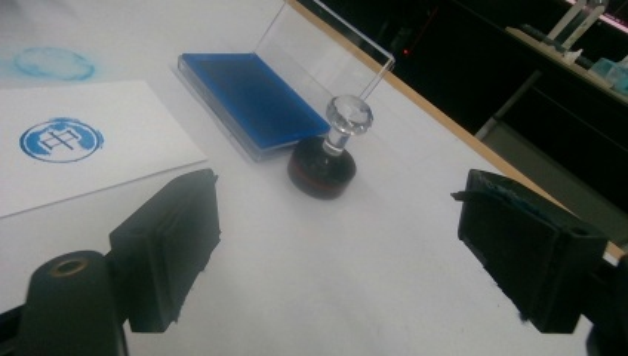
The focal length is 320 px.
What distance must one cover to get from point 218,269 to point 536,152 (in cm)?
173.5

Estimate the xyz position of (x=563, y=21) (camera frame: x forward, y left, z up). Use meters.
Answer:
(1.124, -0.880, 0.549)

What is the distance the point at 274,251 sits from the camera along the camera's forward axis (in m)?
0.206

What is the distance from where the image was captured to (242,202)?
0.224 m

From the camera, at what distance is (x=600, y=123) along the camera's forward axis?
131.6 cm

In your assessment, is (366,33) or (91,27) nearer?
(91,27)

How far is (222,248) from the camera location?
0.194m

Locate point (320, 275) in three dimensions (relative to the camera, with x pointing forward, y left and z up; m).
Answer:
(0.207, -0.005, -0.063)

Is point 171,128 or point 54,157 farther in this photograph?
point 171,128

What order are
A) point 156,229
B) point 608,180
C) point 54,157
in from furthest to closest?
point 608,180 > point 54,157 > point 156,229

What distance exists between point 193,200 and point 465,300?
0.233 metres

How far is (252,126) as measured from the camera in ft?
0.867

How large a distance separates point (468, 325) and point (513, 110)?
1603 millimetres

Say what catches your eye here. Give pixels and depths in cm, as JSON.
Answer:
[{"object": "round stamp", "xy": [331, 155], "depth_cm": 24.8}, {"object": "white sheet", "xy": [111, 159], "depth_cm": 20.8}]

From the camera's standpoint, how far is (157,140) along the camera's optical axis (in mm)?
234

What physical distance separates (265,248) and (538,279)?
159mm

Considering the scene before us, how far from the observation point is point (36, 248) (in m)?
0.156

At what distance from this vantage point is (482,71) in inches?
64.12
